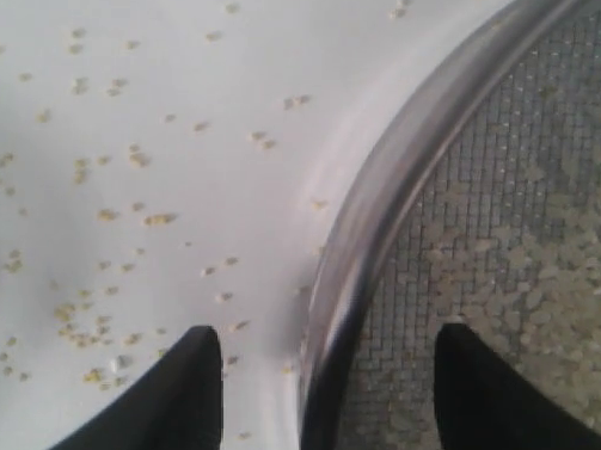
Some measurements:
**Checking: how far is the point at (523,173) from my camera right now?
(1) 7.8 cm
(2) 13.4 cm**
2

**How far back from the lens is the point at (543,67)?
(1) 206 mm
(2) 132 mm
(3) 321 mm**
2

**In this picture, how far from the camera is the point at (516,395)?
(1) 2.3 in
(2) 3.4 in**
2

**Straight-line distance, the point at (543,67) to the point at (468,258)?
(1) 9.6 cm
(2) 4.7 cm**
2

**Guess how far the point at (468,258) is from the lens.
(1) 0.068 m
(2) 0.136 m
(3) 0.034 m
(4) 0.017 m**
2

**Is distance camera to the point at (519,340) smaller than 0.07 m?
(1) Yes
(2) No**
2

